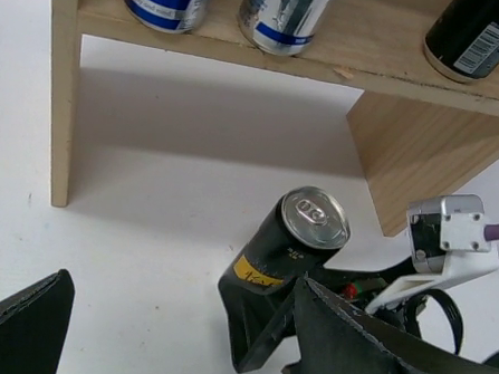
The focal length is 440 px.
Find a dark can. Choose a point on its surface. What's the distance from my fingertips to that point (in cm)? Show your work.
Where the fingertips would meet: pixel (181, 286), depth ≈ 14.9 cm
Dark can: pixel (304, 231), depth ≈ 30.6 cm
Forward = object depth − fingertip depth = 30.6 − 14.9 = 15.7 cm
Right of the fingertips ≈ 7.9 cm
Down from the fingertips ≈ -1.9 cm
Distance = √(forward² + right² + down²) = √(15.7² + 7.9² + (-1.9)²) = 17.7 cm
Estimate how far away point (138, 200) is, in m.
0.46
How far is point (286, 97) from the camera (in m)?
0.60
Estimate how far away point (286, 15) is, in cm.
26.0
